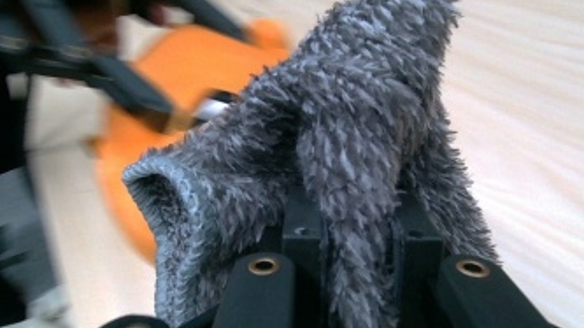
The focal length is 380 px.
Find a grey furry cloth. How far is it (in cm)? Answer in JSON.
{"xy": [332, 127], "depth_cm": 8.3}
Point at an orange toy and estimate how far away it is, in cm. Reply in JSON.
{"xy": [199, 64], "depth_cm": 17.4}
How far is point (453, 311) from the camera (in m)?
0.06
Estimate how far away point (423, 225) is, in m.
0.08
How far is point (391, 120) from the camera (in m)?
0.08
